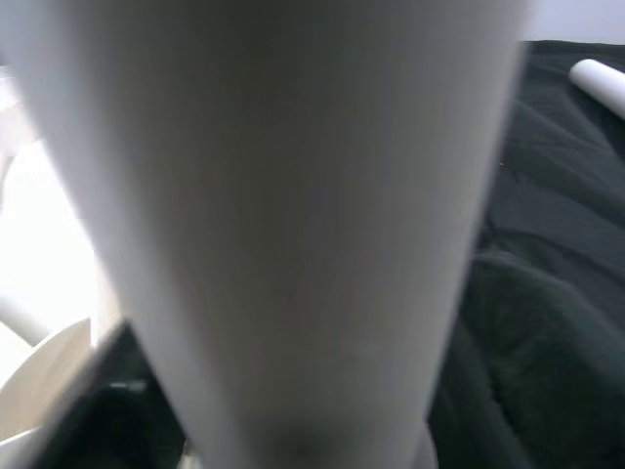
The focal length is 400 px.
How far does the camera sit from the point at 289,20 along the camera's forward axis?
0.04 m

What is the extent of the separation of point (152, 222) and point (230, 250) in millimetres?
11

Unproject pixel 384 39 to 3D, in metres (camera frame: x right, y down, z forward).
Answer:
(0.008, -0.022, 0.046)

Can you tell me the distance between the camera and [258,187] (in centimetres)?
4.7

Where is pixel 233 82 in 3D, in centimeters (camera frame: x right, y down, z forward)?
(-0.9, -1.6, 4.4)

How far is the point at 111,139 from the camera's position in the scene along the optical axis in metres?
0.05

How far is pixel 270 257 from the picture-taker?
0.165 ft

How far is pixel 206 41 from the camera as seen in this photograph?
43 mm

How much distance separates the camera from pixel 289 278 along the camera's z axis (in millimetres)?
51

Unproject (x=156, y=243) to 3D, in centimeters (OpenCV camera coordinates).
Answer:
(-2.1, 0.2, 5.3)

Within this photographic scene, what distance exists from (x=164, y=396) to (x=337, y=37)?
0.06 m

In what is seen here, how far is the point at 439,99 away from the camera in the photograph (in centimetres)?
5.7

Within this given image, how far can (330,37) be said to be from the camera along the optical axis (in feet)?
0.14

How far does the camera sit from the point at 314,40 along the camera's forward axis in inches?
1.70

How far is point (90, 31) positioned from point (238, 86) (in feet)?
0.07
